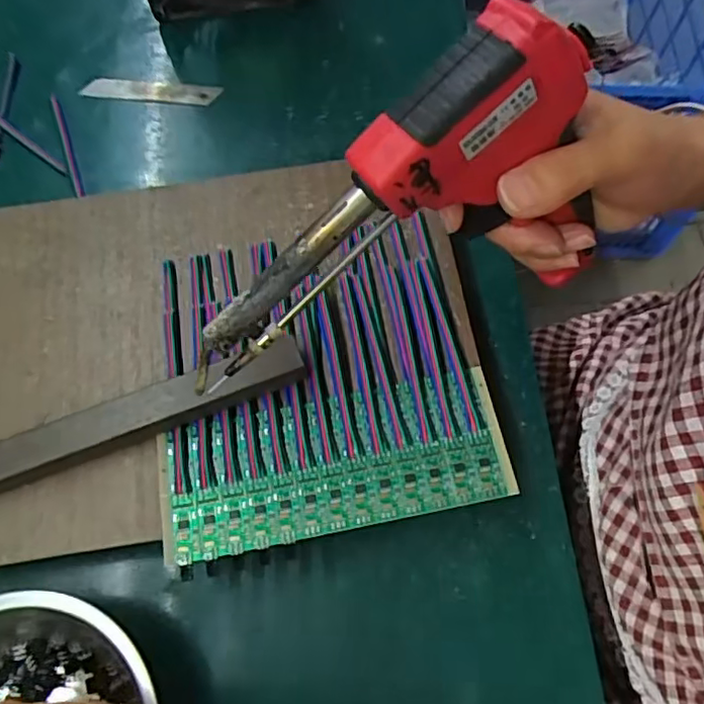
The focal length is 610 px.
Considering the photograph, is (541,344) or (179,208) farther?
(541,344)

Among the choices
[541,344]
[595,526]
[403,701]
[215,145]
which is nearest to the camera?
[403,701]

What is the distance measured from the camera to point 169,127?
0.420 meters

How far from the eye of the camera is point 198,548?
0.913 ft

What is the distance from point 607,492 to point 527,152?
21.6cm

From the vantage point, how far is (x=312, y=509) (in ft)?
0.933

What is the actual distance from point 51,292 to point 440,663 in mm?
279

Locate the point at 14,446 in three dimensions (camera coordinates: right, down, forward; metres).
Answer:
(-0.158, 0.044, 0.285)

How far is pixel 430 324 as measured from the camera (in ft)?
1.046

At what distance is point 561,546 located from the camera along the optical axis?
0.304 m

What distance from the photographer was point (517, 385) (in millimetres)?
340

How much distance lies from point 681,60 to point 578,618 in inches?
44.21

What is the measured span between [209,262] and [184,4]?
0.244m

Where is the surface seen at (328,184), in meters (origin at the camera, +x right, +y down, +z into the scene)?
(-0.014, -0.097, 0.351)

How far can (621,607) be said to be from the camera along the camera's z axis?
33.3 cm

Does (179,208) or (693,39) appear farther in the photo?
(693,39)

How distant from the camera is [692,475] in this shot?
250mm

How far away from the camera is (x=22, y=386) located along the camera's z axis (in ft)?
1.025

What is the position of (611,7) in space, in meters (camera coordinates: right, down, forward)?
(0.551, -0.731, 1.288)

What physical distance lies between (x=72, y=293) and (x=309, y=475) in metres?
0.168

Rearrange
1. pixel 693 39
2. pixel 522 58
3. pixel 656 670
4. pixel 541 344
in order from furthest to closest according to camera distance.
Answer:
pixel 693 39, pixel 541 344, pixel 656 670, pixel 522 58

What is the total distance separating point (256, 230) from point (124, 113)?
0.167 m
